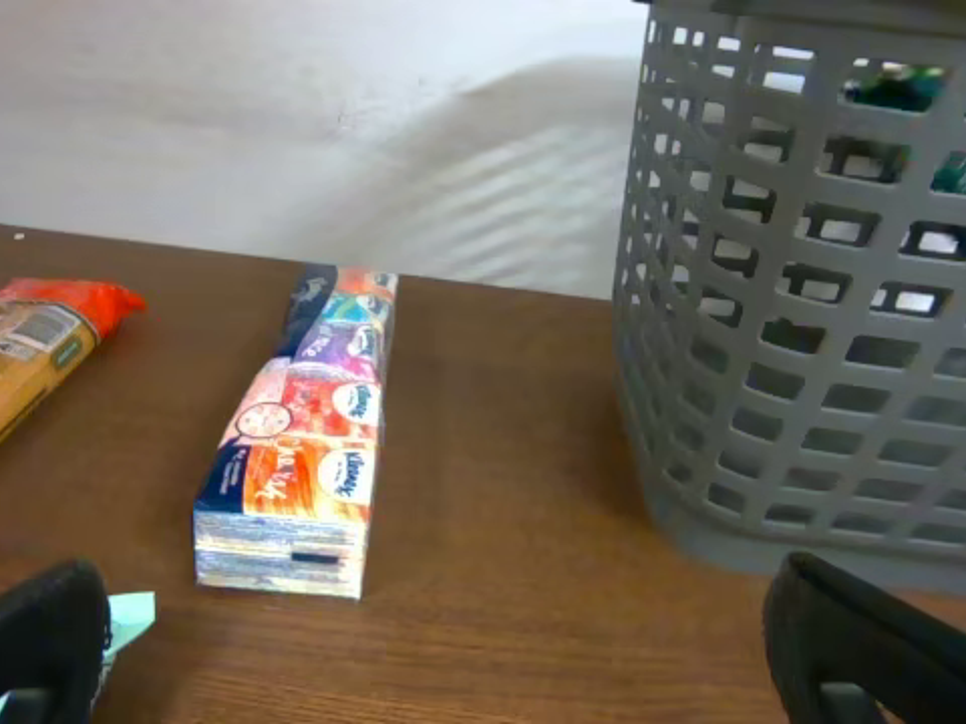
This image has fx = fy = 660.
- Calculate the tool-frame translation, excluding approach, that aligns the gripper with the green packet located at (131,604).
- left: 11.8 centimetres / down: 11.4 centimetres
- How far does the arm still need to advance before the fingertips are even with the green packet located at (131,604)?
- about 10.6 centimetres
